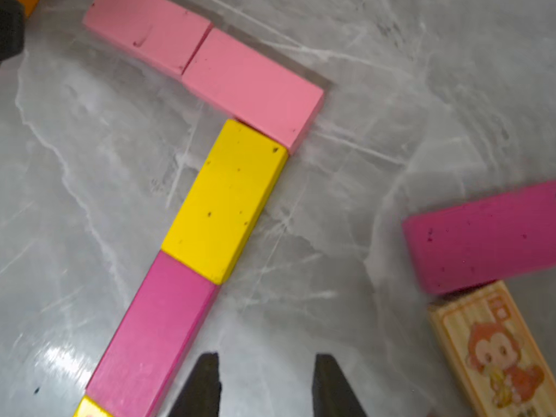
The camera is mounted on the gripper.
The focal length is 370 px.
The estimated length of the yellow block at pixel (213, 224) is 6.0 centimeters.
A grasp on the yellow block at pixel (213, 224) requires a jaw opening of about 3.1 centimeters.
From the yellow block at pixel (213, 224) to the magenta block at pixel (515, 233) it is 11.9 centimeters.
